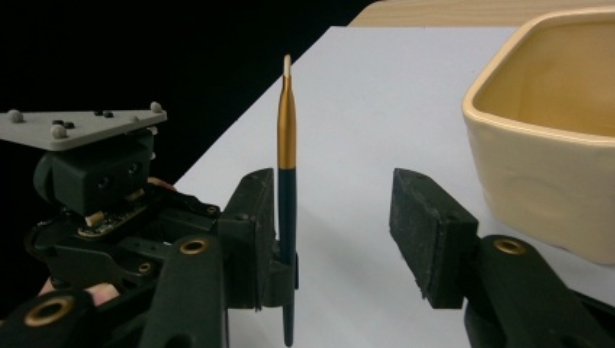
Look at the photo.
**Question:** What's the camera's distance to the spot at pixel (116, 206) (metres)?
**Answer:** 0.175 m from the camera.

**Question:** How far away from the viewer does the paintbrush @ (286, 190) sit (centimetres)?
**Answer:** The camera is 13.0 cm from the paintbrush @ (286, 190).

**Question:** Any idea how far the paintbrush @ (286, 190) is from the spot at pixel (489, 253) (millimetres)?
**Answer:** Just about 80 mm.

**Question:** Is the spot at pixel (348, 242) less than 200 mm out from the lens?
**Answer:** Nope

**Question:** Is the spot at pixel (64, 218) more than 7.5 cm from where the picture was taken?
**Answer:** Yep

